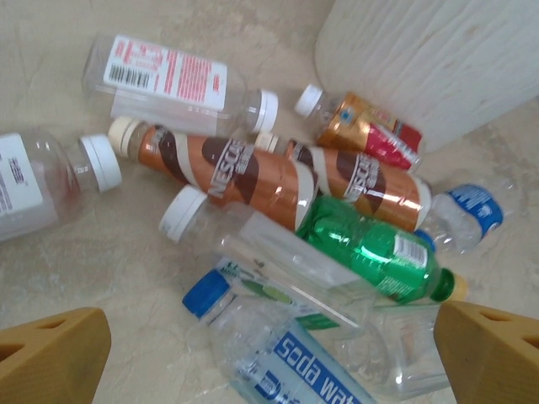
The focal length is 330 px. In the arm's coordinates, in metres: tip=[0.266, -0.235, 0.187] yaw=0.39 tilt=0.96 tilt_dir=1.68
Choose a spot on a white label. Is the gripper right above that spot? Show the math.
White label: at (19, 188)
Spot straight below the gripper: (181, 343)
Offset right in the picture ≈ -0.114 m
Offset up in the picture ≈ 0.083 m
Picture right, in the arm's axes = (cos(yaw), sin(yaw)) = (cos(0.39), sin(0.39)) = (0.925, 0.380)
Picture up, in the arm's axes = (-sin(yaw), cos(yaw)) = (-0.380, 0.925)
Move = offset right × picture right + offset up × picture up = -0.114 × (0.925, 0.380) + 0.083 × (-0.380, 0.925) = (-0.137, 0.033) m
New position = tip + move = (0.266, -0.235) + (-0.137, 0.033) = (0.129, -0.202) m
Distance to move = √((-0.137)² + 0.033²) = 0.141 m
Lined up (within 0.02 m)? 0.141 ≥ 0.02, so no
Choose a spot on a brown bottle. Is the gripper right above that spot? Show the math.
Brown bottle: at (231, 170)
Spot straight below the gripper: (181, 343)
Offset right in the picture ≈ 0.014 m
Offset up in the picture ≈ 0.114 m
Picture right, in the arm's axes = (cos(yaw), sin(yaw)) = (cos(0.39), sin(0.39)) = (0.925, 0.380)
Picture up, in the arm's axes = (-sin(yaw), cos(yaw)) = (-0.380, 0.925)
Move = offset right × picture right + offset up × picture up = 0.014 × (0.925, 0.380) + 0.114 × (-0.380, 0.925) = (-0.030, 0.111) m
New position = tip + move = (0.266, -0.235) + (-0.030, 0.111) = (0.236, -0.124) m
Distance to move = √((-0.030)² + 0.111²) = 0.115 m
Lined up (within 0.02 m)? 0.115 ≥ 0.02, so no
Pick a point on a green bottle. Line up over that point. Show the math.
Green bottle: at (382, 252)
Spot straight below the gripper: (181, 343)
Offset right in the picture ≈ 0.136 m
Offset up in the picture ≈ 0.066 m
Picture right, in the arm's axes = (cos(yaw), sin(yaw)) = (cos(0.39), sin(0.39)) = (0.925, 0.380)
Picture up, in the arm's axes = (-sin(yaw), cos(yaw)) = (-0.380, 0.925)
Move = offset right × picture right + offset up × picture up = 0.136 × (0.925, 0.380) + 0.066 × (-0.380, 0.925) = (0.101, 0.113) m
New position = tip + move = (0.266, -0.235) + (0.101, 0.113) = (0.367, -0.122) m
Distance to move = √(0.101² + 0.113²) = 0.152 m
Lined up already (within 0.02 m)? 0.152 ≥ 0.02, so no
